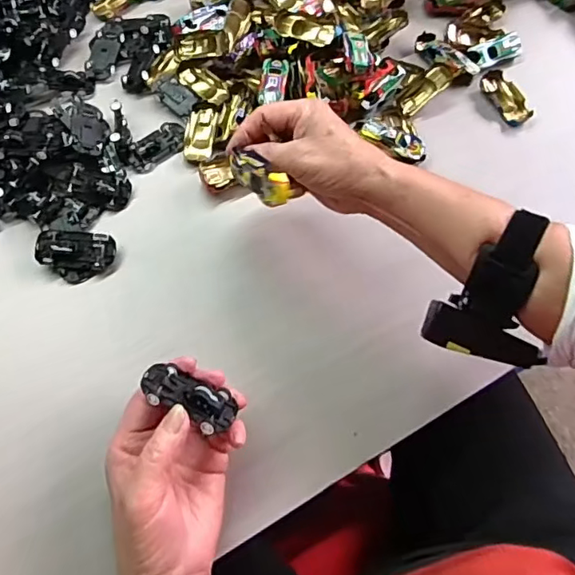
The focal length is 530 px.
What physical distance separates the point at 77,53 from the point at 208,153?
0.193 metres

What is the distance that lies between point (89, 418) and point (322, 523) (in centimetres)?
29.9

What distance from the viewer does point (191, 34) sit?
0.514 m

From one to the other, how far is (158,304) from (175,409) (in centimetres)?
11.4

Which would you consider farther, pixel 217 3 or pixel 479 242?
pixel 217 3

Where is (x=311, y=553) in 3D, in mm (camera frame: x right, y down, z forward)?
(19, 255, 605)

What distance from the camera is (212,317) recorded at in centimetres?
45.4

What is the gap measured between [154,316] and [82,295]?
2.49 inches

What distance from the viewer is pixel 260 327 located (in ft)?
1.489

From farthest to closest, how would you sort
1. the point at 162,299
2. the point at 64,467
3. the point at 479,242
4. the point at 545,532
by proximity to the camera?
1. the point at 545,532
2. the point at 162,299
3. the point at 64,467
4. the point at 479,242

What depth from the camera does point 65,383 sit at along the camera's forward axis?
0.428 metres

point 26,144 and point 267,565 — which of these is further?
point 267,565

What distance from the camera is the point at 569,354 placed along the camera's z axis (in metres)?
0.360

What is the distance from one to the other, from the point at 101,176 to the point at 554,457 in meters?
0.543

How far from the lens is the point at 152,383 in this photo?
1.199 feet

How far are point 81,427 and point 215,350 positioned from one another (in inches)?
4.47

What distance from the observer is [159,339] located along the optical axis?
0.445 metres

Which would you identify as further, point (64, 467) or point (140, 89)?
point (140, 89)

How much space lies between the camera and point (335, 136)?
370 millimetres

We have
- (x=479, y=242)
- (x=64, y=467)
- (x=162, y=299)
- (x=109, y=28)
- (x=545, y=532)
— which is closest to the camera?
(x=479, y=242)

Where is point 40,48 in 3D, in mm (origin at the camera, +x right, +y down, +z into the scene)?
(-260, -249, 498)

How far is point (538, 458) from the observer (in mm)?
612

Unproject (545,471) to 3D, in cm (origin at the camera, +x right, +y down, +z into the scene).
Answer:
(25.7, 17.4, 60.3)
